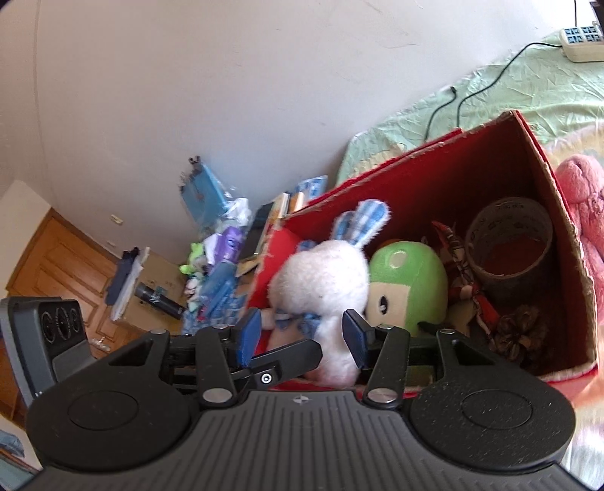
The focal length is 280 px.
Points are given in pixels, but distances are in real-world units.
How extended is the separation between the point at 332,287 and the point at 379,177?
0.366 ft

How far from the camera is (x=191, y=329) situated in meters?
0.76

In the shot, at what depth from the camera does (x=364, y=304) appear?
0.681 ft

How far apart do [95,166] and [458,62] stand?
1448mm

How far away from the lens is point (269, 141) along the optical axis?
0.74 metres

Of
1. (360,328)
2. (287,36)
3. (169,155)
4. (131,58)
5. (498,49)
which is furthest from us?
(169,155)

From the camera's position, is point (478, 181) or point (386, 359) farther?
point (478, 181)

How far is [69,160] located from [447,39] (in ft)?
5.46

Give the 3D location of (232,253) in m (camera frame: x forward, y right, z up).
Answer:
(0.811, -0.206, -0.019)

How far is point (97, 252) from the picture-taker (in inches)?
76.59

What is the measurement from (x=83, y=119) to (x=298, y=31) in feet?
3.05

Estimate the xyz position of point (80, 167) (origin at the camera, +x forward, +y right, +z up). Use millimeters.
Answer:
(1086, -1156, 409)

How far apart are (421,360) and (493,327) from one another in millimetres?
135

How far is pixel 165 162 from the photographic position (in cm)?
91.8

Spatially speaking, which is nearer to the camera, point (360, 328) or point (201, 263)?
point (360, 328)

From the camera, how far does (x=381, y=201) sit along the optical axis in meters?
0.24

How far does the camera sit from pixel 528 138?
0.14 m

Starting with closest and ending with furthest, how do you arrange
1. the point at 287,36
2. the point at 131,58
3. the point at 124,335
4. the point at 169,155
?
the point at 287,36
the point at 131,58
the point at 169,155
the point at 124,335

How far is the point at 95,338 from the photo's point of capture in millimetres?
1742

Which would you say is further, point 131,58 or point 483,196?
point 131,58

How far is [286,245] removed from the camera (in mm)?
344

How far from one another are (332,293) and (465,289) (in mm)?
107

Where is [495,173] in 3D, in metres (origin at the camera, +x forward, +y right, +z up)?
(0.192, 0.162, 0.062)
